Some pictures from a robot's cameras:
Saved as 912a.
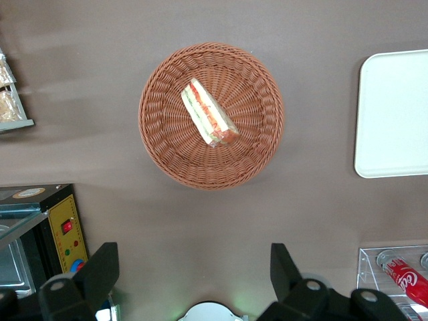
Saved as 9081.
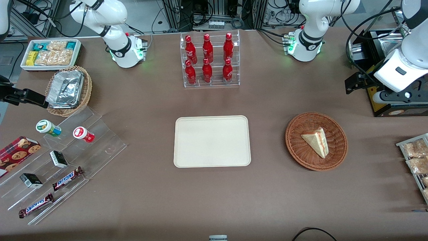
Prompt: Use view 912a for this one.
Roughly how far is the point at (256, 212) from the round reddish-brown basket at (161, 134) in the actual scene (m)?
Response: 0.291

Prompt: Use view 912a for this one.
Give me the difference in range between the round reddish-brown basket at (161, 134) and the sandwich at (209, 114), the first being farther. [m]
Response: 0.102

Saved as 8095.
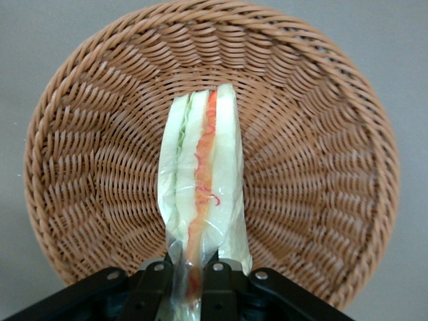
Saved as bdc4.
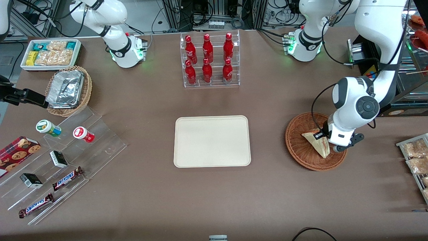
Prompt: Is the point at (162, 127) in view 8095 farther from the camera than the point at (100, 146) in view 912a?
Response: No.

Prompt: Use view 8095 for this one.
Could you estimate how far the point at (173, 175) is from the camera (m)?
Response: 0.158

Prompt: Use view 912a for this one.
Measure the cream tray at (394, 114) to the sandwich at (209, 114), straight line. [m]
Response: 0.407

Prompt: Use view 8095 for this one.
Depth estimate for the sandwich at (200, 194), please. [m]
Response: 0.151

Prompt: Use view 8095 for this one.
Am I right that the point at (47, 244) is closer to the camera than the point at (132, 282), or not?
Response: No.

